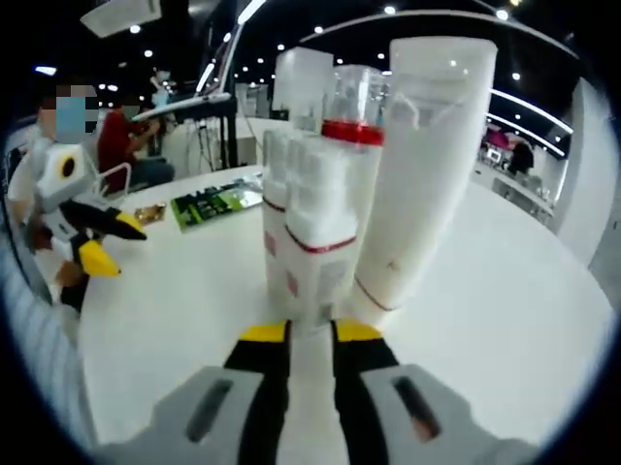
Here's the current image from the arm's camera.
- the point at (350, 123) camera depth: 10.8 centimeters
- camera-to-small bottle located at (319, 241) distance: 9.1 centimeters
- farther-by the point at (223, 295) vs the red-collared bottle located at (348, 145): 5.3 centimeters
- Euclidean distance the point at (350, 123) to the small bottle located at (319, 241): 7.4 centimeters
- the point at (333, 208) depth estimate: 8.9 centimeters
- the point at (374, 103) range from camera: 10.0 centimeters
